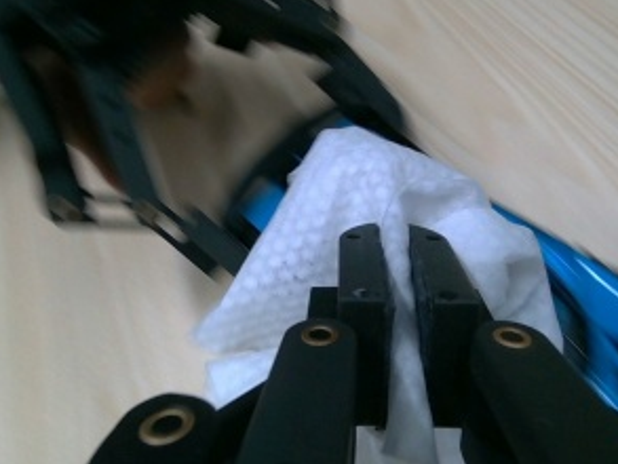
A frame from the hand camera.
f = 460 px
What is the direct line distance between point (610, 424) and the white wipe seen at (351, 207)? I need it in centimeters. 5.9 centimetres
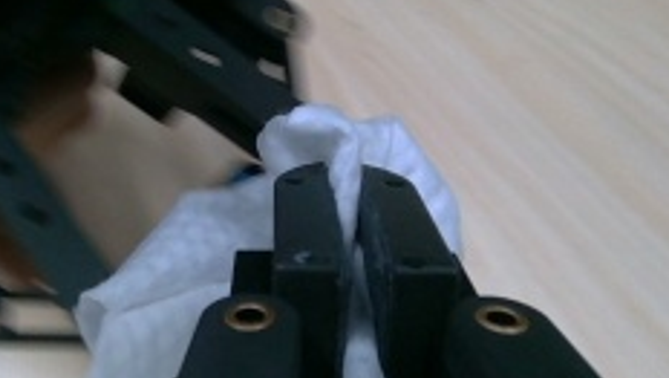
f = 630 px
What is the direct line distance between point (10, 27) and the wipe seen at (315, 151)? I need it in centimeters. 5.9 centimetres
